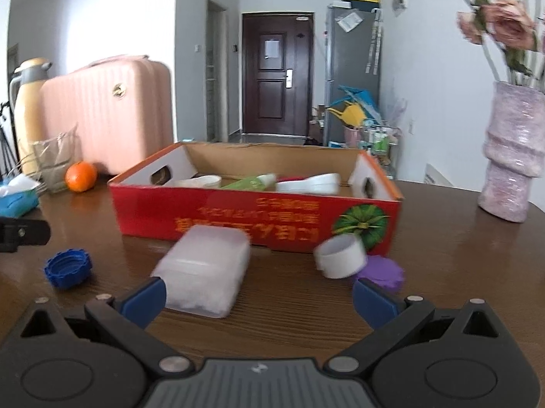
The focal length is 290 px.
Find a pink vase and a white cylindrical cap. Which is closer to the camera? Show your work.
Pink vase: pixel (503, 199), depth ≈ 37.7 cm
White cylindrical cap: pixel (342, 256), depth ≈ 24.8 cm
Compare the depths: 24.8 < 37.7
Closer: white cylindrical cap
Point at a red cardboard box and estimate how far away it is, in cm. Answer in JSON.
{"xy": [153, 209], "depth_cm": 31.1}
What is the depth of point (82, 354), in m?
0.05
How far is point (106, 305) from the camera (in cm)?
7.8
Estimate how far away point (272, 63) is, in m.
4.25
